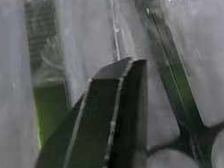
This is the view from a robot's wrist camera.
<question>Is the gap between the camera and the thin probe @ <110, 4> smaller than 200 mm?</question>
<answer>yes</answer>
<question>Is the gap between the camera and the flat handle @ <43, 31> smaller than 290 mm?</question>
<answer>yes</answer>
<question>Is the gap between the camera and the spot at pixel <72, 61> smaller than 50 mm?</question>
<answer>no</answer>
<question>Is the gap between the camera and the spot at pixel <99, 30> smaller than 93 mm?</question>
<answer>no</answer>
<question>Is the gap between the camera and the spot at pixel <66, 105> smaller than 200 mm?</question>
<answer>yes</answer>
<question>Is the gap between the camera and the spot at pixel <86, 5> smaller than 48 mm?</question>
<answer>no</answer>
